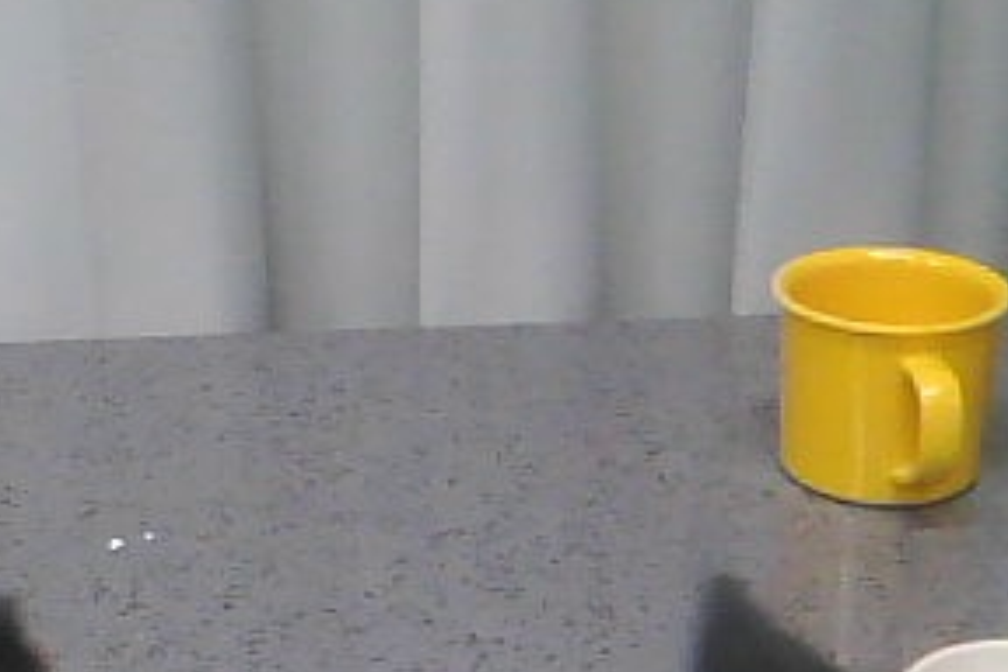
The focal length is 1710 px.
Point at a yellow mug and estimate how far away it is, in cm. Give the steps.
Pixel: (866, 337)
Edges: (782, 378), (992, 378)
Apparent span = 992 − 782 = 210 px
Actual span ≈ 6.8 cm
Distance = focal length × actual span / apparent span = 1710 × 6.8 / 210 = 55.4 cm
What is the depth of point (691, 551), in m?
0.559
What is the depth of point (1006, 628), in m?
0.508
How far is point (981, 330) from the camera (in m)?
0.552
